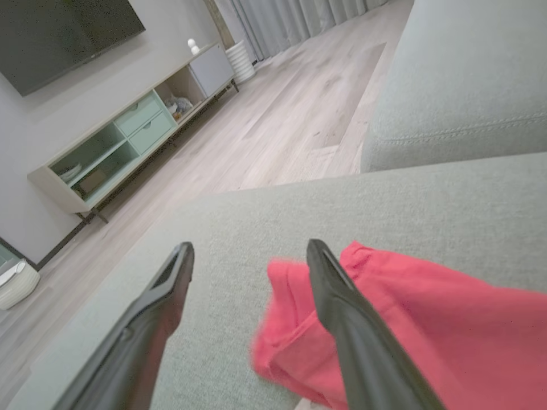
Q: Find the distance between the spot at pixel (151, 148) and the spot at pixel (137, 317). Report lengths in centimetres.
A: 223.5
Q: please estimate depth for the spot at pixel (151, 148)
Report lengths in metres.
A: 2.072
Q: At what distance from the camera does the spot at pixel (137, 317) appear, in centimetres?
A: 6.9
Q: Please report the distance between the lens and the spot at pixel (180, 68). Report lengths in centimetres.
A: 235.1
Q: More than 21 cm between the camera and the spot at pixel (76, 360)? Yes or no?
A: Yes
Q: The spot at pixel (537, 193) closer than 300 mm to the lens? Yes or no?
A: Yes
